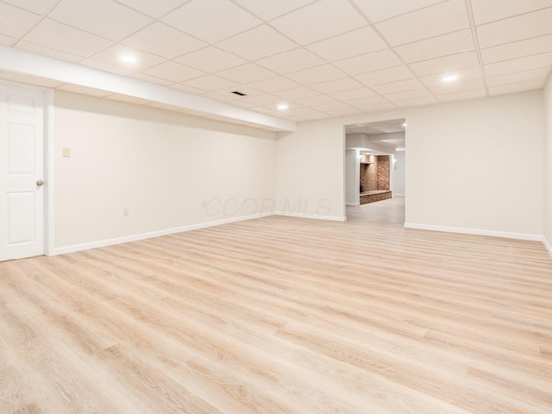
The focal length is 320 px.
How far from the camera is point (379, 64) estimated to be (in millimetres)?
4098

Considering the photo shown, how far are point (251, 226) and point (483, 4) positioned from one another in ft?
17.2

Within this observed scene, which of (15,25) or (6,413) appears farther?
(15,25)

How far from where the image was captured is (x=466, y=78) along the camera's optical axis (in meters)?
4.70

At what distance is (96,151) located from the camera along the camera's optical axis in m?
4.80

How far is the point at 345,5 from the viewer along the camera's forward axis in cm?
271

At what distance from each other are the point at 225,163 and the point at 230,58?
346 cm

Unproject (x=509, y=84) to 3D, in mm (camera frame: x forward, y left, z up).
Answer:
(5005, -3615, 1896)

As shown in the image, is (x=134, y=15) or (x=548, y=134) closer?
(x=134, y=15)

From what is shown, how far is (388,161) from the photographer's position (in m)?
16.5

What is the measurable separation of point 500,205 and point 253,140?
17.6ft

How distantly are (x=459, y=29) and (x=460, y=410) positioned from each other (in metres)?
3.27

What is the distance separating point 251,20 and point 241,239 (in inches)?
137

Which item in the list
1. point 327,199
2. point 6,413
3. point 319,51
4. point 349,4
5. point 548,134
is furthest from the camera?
point 327,199

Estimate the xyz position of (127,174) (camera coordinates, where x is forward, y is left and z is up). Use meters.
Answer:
(5.24, 2.50, 0.54)

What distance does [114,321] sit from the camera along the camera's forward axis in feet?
7.73

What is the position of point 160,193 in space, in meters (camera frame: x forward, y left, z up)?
(5.78, 2.14, 0.25)

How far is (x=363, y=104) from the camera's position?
248 inches

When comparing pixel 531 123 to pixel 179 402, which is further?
pixel 531 123

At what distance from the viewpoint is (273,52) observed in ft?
12.1

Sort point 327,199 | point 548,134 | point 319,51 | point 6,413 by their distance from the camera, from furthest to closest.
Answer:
point 327,199 > point 548,134 > point 319,51 > point 6,413

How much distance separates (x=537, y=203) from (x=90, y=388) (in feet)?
22.0

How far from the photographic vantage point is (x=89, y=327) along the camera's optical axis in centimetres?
225
